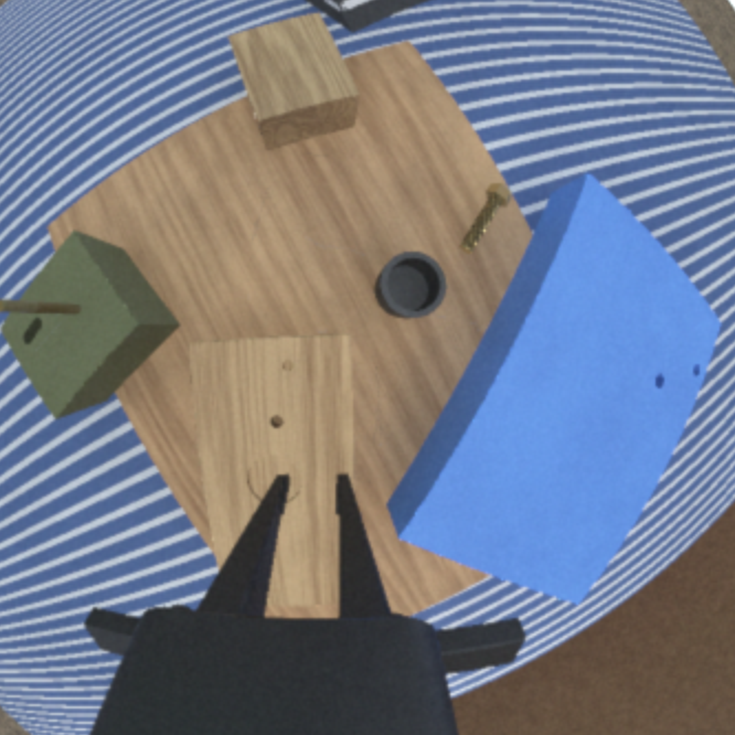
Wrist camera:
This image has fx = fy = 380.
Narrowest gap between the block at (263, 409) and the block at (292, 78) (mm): 103 mm
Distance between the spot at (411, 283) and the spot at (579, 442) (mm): 119 mm
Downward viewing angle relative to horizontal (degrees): 82 deg
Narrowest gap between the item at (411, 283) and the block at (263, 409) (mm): 22 mm
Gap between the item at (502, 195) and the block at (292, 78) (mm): 80 mm
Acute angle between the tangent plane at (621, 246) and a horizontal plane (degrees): 0 deg
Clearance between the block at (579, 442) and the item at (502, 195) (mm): 23 mm
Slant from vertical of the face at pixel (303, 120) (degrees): 1 deg
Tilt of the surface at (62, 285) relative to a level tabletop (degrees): 0 deg
